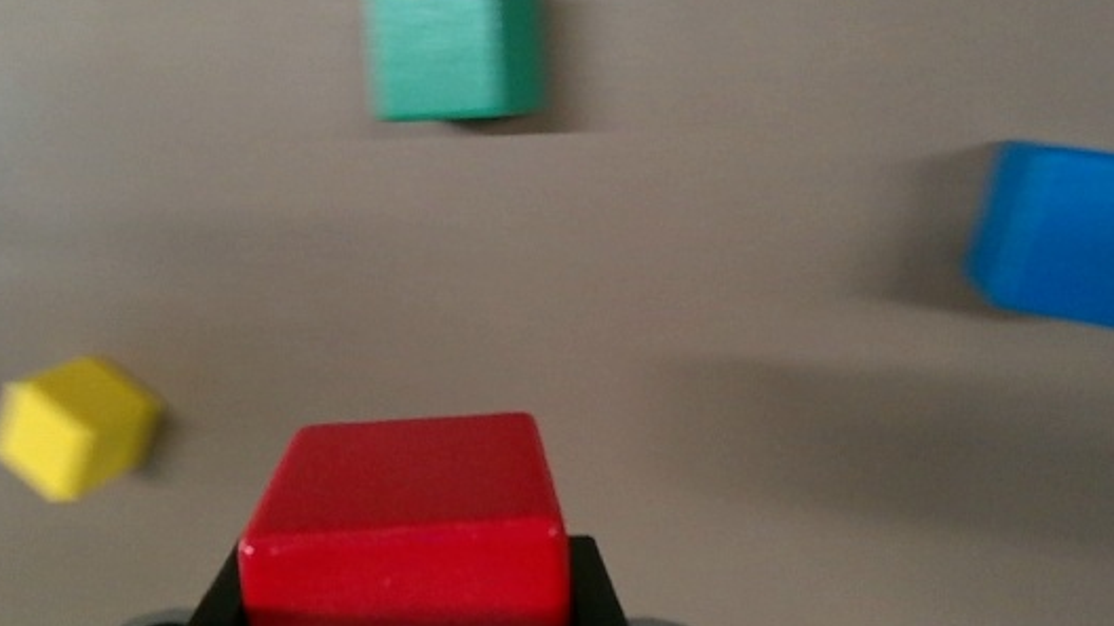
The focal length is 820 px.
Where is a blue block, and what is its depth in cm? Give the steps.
Location: (1070, 235)
Edges: (1055, 316), (1077, 149)
Size in pixels = √((1077 - 1055)² + (316 - 149)²) = 168 px
Actual size ≈ 4.9 cm
Depth = focal length × actual size / size in pixels = 820 × 4.9 / 168 = 23.9 cm
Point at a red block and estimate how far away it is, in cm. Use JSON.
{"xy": [406, 582], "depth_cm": 12.5}
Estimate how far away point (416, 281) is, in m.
0.370
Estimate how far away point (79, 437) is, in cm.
39.8
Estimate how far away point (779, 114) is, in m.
0.303
